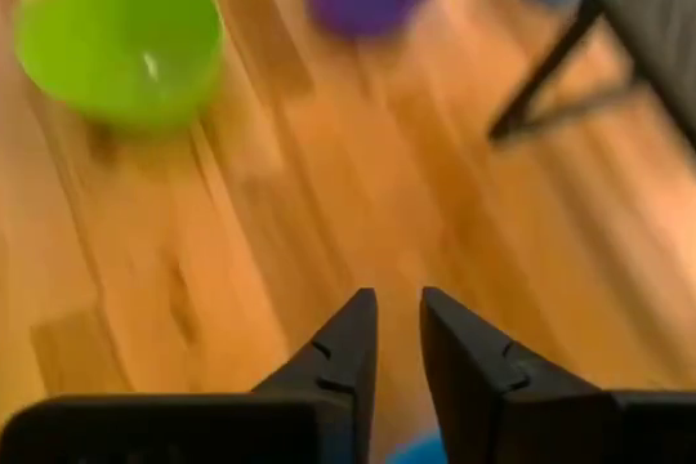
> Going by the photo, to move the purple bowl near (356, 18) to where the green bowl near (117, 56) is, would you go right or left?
left
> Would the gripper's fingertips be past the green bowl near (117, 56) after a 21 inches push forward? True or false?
true
